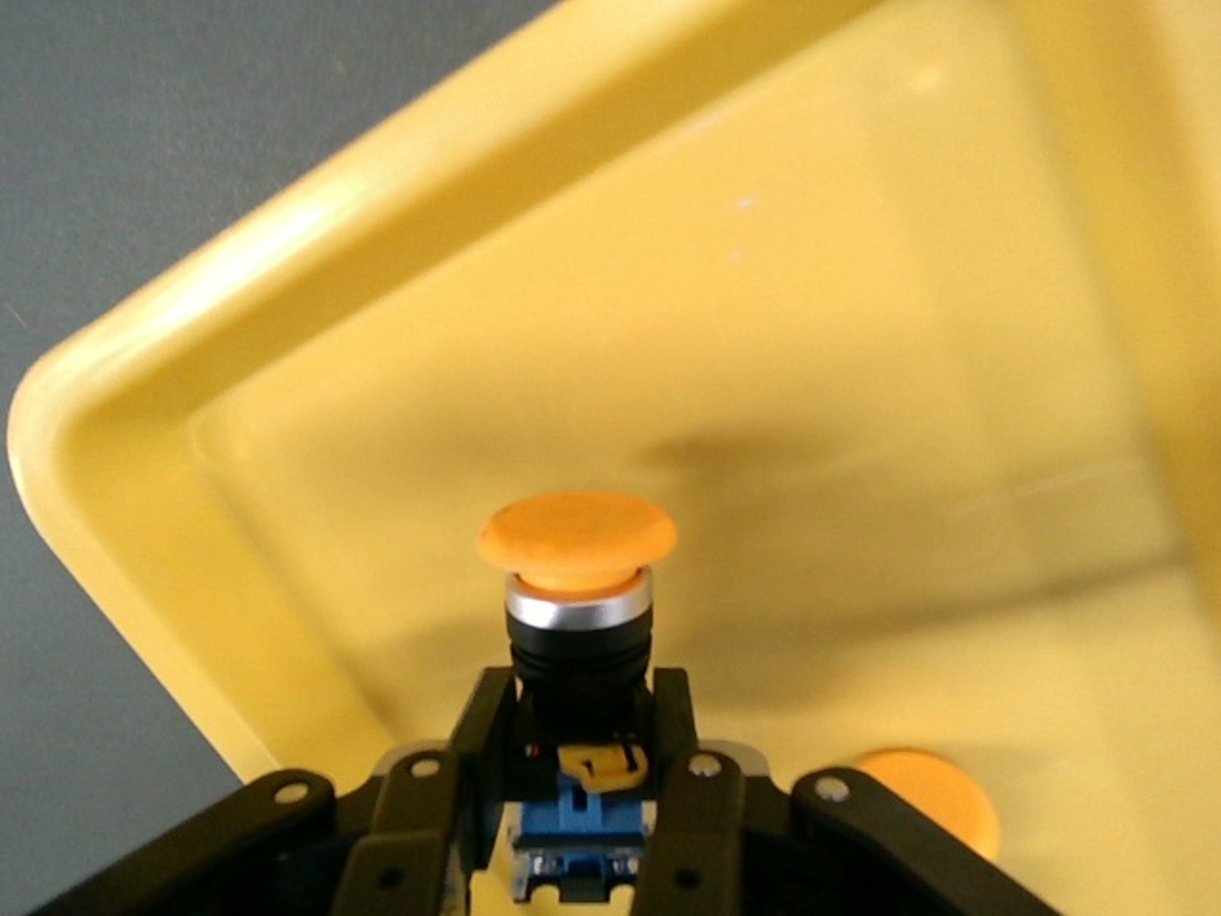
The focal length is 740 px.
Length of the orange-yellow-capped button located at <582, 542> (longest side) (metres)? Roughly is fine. 0.04 metres
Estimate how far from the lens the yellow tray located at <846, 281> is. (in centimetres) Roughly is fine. 16 centimetres
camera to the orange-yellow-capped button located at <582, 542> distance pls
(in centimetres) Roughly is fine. 13 centimetres
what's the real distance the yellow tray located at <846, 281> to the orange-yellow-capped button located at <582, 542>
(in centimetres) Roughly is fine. 8 centimetres
